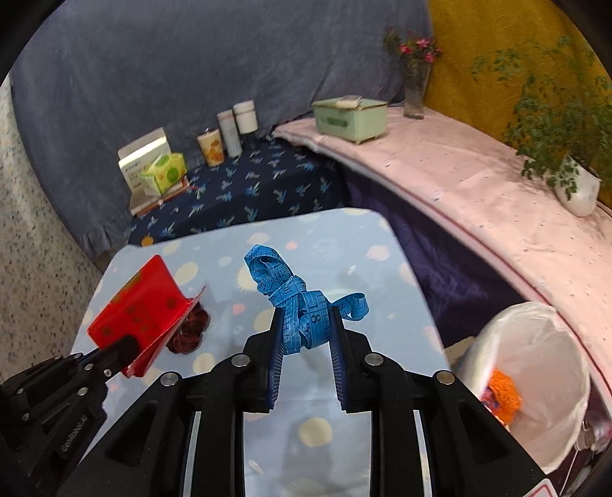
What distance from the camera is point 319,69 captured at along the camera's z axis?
0.746 metres

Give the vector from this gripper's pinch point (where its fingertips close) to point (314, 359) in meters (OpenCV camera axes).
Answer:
(0.006, 0.082, 0.126)

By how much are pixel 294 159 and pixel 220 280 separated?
20.91 inches

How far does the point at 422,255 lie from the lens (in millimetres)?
670

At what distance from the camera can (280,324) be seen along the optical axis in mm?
103

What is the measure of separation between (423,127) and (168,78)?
953mm

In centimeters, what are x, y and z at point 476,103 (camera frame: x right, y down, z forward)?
(70.0, -63.7, 63.3)

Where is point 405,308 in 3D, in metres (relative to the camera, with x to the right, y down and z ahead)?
(0.127, 0.067, 0.285)

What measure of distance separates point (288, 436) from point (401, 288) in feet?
0.778

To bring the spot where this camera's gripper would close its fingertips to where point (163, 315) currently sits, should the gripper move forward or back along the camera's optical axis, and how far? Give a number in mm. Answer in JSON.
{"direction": "forward", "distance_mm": 25}

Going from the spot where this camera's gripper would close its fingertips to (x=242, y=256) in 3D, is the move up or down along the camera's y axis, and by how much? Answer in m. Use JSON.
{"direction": "up", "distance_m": 0.037}

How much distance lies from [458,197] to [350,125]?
13.56 inches

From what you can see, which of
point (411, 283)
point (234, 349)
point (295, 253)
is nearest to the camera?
point (234, 349)

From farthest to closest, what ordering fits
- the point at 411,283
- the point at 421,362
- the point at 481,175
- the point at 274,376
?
the point at 481,175
the point at 411,283
the point at 421,362
the point at 274,376

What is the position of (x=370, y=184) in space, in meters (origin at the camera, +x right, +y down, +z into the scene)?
(0.200, -0.231, 0.708)

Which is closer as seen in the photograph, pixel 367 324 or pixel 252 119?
pixel 367 324

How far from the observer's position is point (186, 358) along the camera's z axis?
269mm

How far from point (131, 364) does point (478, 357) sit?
32.8 centimetres

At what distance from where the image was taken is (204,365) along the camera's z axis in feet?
0.856

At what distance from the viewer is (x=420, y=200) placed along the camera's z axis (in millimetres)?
403

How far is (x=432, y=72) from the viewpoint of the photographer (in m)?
0.700

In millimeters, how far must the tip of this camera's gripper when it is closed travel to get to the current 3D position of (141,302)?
121

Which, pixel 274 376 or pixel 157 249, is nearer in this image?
pixel 274 376

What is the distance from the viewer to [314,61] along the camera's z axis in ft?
2.339

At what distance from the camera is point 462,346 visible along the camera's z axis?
15.79 inches

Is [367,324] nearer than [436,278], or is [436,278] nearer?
[367,324]

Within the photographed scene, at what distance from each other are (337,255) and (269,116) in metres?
0.769
